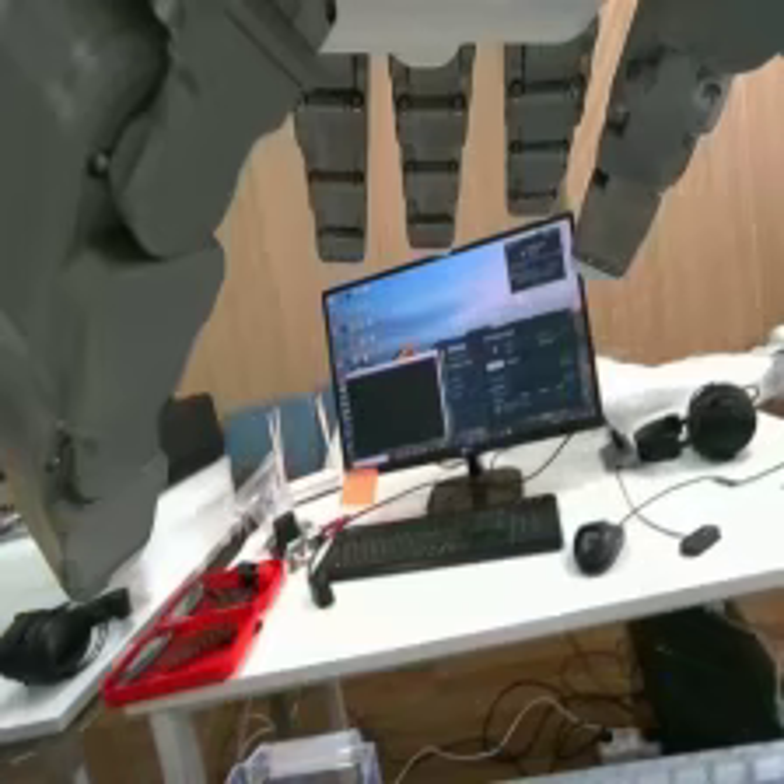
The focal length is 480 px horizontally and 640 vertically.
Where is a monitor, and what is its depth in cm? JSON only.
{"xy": [481, 348], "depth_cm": 99.6}
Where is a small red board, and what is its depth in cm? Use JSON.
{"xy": [204, 631], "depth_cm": 79.3}
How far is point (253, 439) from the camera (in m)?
2.65
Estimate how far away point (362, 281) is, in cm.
106.7
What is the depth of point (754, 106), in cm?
232.8
